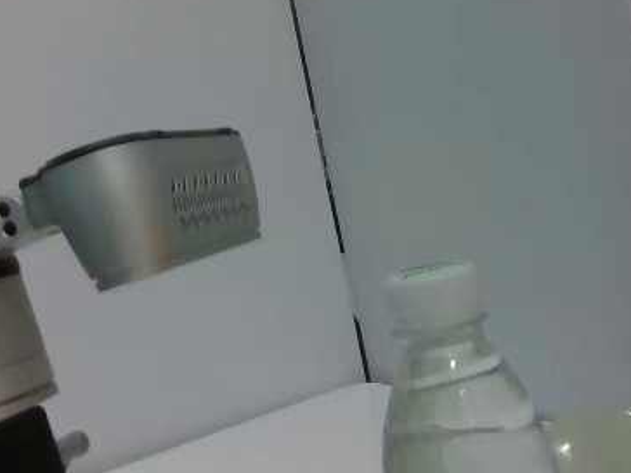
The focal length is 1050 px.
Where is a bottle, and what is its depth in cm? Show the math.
Pixel: (467, 466)
Edges: (384, 445), (538, 419)
Apparent size = √((538 - 384)² + (445 - 419)²) = 156 px
Real size ≈ 5.2 cm
Depth = focal length · real size / apparent size = 1050 · 5.2 / 156 = 35.0 cm
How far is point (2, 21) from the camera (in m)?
0.809
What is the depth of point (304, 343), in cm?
92.4
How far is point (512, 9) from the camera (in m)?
0.676
